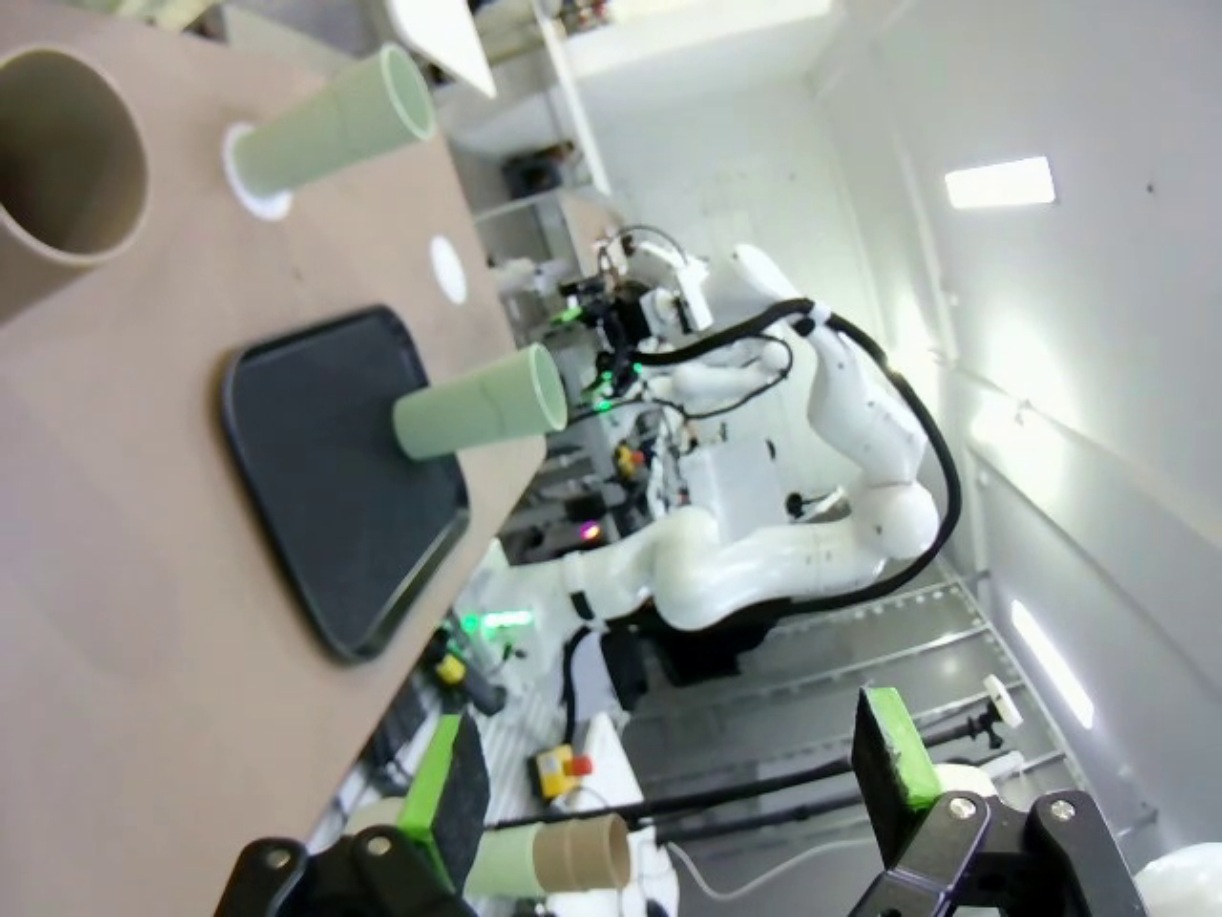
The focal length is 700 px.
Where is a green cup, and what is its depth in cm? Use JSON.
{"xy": [482, 402], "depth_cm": 65.0}
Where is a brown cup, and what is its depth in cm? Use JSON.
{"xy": [67, 151], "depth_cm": 19.0}
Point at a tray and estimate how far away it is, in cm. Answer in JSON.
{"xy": [344, 488], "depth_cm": 56.9}
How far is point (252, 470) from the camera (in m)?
0.44
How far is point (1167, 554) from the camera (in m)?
2.20
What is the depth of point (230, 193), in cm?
48.0
